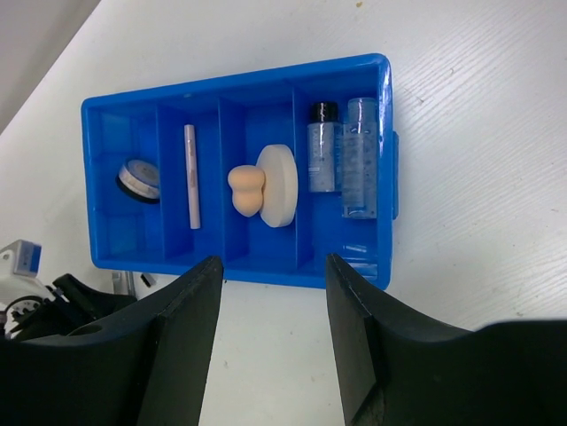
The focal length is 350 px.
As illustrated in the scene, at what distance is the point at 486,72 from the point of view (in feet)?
1.062

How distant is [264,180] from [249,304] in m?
0.164

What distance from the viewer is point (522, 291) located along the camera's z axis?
328mm

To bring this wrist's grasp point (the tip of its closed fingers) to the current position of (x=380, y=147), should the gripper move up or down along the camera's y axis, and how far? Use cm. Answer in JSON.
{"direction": "up", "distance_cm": 7.5}

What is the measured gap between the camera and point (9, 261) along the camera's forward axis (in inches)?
13.66

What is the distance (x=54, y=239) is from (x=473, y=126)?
61.1 centimetres

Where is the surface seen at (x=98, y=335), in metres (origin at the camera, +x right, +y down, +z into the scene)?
(-0.037, 0.024, 0.068)

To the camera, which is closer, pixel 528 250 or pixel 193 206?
pixel 528 250

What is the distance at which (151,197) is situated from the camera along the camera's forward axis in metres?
0.422

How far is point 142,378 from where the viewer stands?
66 millimetres

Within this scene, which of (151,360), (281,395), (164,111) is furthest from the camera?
(281,395)

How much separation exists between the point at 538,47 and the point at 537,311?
0.240 meters

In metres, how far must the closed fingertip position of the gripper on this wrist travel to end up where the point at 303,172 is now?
0.208

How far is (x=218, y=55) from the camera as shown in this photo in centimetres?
42.3

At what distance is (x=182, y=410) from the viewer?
0.293 feet

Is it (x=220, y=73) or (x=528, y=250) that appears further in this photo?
(x=220, y=73)

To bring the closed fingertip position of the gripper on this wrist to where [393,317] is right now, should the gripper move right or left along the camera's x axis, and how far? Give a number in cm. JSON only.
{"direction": "right", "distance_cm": 3.0}

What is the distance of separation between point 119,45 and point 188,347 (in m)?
0.509

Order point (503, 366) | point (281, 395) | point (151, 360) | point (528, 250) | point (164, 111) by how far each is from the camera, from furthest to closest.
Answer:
1. point (281, 395)
2. point (164, 111)
3. point (528, 250)
4. point (151, 360)
5. point (503, 366)

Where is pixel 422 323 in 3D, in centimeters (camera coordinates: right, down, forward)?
(2.9, 2.3, 7.5)

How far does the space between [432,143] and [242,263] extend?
0.753 feet

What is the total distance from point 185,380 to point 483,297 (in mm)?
334

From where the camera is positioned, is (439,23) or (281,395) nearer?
(439,23)

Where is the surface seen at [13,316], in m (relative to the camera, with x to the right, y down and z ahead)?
(-0.276, 0.103, 0.352)

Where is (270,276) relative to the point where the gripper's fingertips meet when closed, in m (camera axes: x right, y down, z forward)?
(-0.008, 0.038, 0.180)

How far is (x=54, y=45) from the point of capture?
520 mm

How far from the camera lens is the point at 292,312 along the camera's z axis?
416 millimetres
